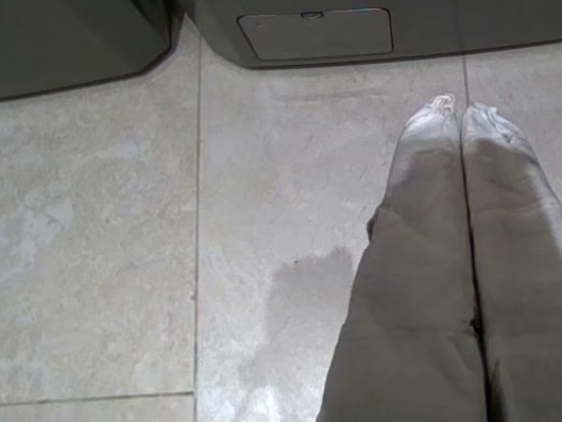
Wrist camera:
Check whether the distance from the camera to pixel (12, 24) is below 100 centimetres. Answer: Yep.
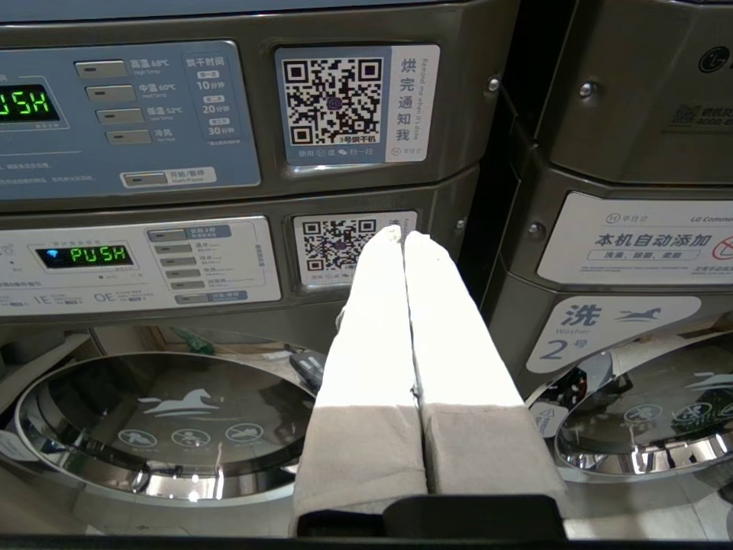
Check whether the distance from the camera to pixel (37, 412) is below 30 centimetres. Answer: Nope.
